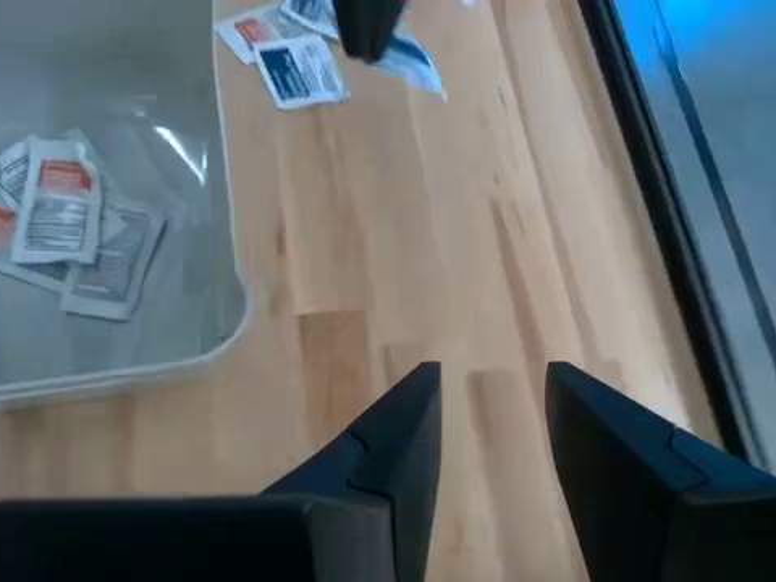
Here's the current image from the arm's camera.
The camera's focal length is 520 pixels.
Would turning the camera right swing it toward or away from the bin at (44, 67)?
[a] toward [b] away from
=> b
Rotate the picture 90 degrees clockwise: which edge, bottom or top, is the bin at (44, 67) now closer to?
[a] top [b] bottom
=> a
